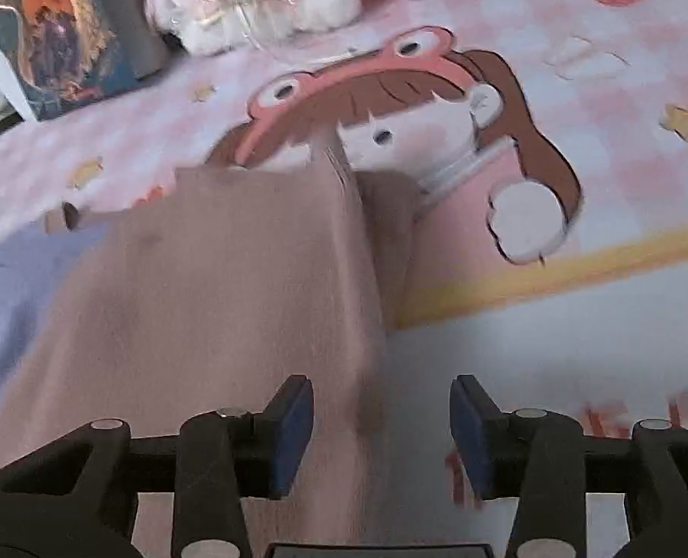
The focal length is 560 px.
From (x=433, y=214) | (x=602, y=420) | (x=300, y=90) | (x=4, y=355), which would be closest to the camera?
(x=602, y=420)

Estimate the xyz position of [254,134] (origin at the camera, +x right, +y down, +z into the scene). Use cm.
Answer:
(-5.5, -8.8, 34.0)

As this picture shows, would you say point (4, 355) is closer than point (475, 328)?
No

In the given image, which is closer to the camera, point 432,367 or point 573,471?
point 573,471

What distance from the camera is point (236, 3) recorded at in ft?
1.237

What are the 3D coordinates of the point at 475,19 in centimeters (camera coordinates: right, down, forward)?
(8.4, -16.7, 33.4)

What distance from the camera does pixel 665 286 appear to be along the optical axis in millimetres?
185

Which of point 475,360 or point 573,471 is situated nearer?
point 573,471

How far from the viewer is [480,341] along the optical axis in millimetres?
203

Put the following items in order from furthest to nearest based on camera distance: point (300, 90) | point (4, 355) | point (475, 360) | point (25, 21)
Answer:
point (25, 21) → point (300, 90) → point (4, 355) → point (475, 360)

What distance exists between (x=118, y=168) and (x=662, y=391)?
0.364 metres

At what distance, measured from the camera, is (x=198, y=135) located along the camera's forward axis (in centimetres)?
36.6

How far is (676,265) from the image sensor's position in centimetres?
18.8

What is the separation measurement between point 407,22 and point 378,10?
3.6cm

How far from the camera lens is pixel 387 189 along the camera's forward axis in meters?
0.249

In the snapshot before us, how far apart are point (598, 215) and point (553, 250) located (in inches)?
1.01

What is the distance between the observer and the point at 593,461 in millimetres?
83

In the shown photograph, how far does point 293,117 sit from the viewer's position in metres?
0.337

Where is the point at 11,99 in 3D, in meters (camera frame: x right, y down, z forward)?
(-0.366, -0.190, 0.525)

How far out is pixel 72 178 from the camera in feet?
1.335

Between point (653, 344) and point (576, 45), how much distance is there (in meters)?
0.191

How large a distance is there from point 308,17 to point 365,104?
0.358 feet

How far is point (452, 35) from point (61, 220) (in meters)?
0.284
